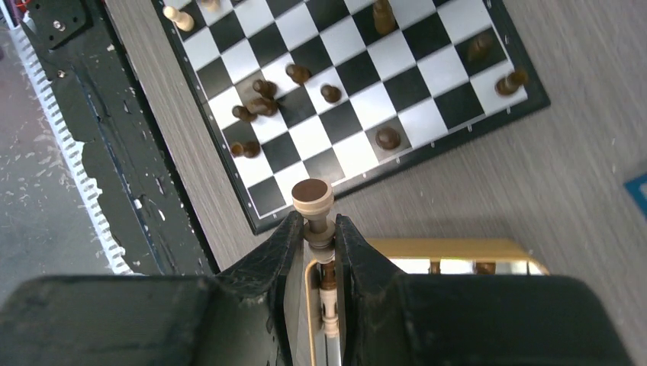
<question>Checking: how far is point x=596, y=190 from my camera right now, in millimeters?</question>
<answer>265 millimeters</answer>
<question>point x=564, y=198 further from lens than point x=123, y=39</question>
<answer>no</answer>
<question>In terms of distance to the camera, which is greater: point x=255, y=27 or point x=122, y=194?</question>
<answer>point x=122, y=194</answer>
